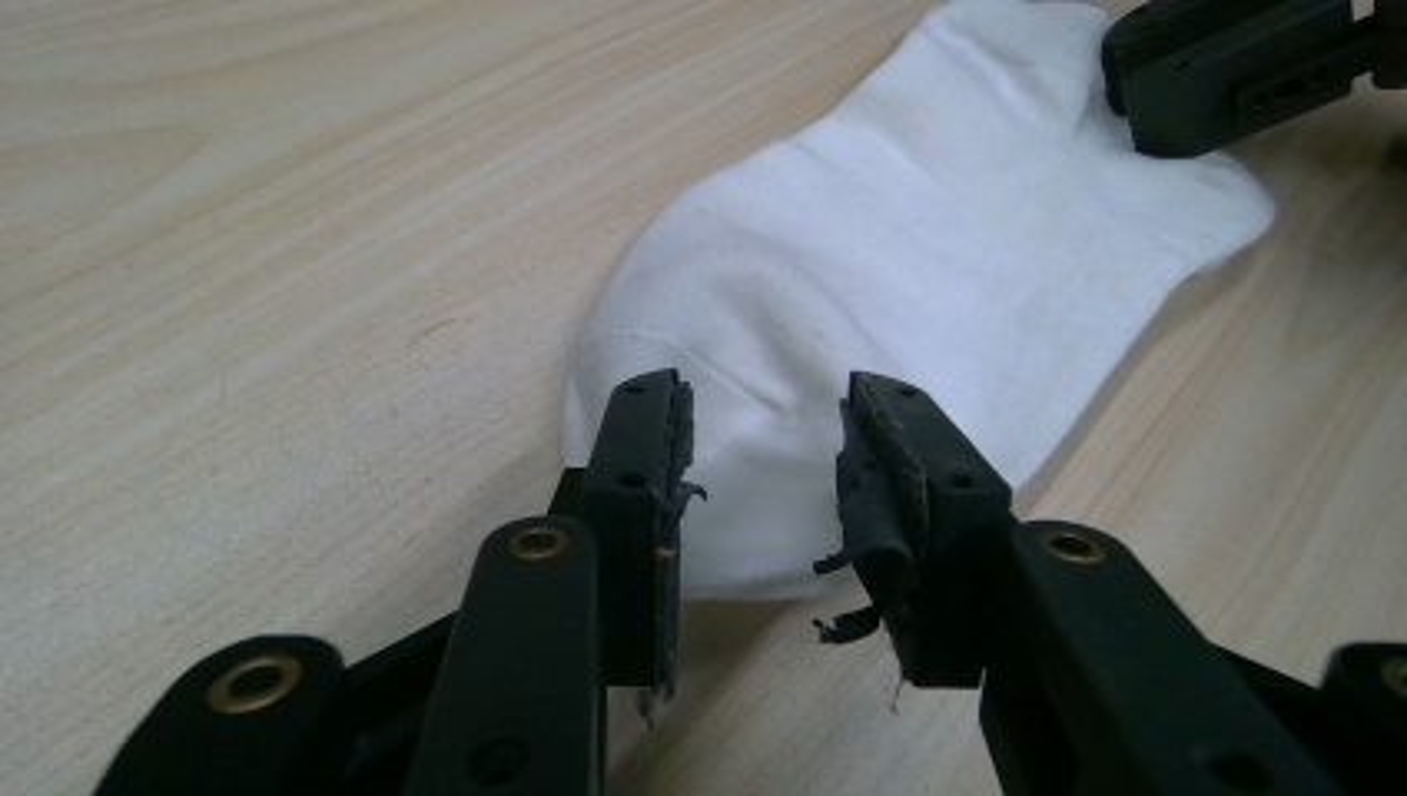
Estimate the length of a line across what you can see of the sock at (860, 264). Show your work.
Actual size ~ 8.2 cm
Edges: (761, 154), (1038, 463)
Size in pixels = sqrt((1038 - 761)**2 + (463 - 154)**2) = 415 px
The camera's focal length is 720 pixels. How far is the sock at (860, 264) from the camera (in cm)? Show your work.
Distance from the camera = focal length * actual size / size in pixels = 720 * 8.2 / 415 = 14.2 cm
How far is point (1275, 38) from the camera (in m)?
0.155
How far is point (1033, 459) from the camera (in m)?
0.123
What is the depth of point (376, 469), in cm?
11.1
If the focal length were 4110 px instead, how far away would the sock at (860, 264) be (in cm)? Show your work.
Distance from the camera = focal length * actual size / size in pixels = 4110 * 8.2 / 415 = 81.2 cm
